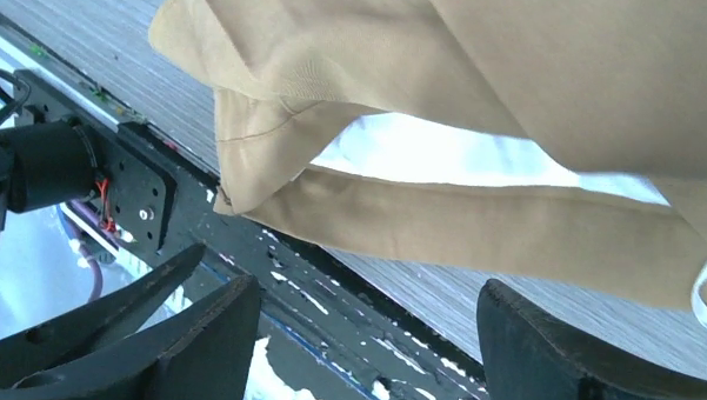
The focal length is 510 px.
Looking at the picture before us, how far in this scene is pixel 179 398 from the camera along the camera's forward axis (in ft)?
0.291

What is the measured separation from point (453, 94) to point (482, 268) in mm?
127

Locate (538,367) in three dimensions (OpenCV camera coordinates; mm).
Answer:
(34, 31, 91)

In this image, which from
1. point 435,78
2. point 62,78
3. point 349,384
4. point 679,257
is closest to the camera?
point 435,78

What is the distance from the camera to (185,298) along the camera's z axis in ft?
1.345

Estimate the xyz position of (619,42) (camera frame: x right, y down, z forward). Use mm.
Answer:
(55, -32, 103)

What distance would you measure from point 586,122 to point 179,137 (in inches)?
12.06

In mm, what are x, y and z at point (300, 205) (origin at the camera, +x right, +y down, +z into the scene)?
(-30, 3, 295)

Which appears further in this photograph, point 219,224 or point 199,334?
point 219,224

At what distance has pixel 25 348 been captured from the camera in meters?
0.193

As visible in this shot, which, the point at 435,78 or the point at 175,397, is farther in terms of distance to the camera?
the point at 435,78

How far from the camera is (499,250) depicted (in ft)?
0.810

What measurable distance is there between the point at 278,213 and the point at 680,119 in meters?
0.226

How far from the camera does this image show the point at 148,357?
8.7cm

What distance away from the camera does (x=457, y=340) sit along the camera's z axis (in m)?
0.277

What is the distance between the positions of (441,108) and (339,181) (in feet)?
0.463

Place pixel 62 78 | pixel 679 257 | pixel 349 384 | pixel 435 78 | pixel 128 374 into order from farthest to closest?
pixel 62 78 → pixel 349 384 → pixel 679 257 → pixel 435 78 → pixel 128 374

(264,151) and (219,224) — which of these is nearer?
(264,151)

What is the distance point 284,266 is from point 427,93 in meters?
0.214

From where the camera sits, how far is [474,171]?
0.772 feet

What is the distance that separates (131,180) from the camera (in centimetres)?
39.2

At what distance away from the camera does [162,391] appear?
82mm

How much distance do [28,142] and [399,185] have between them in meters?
0.277
